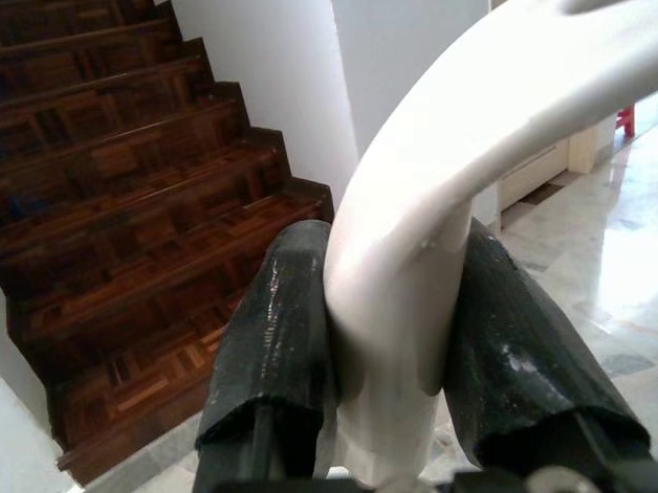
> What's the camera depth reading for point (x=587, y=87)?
6.1 cm
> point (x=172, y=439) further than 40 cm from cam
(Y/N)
Y
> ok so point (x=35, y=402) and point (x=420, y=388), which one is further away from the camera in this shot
Point (x=35, y=402)
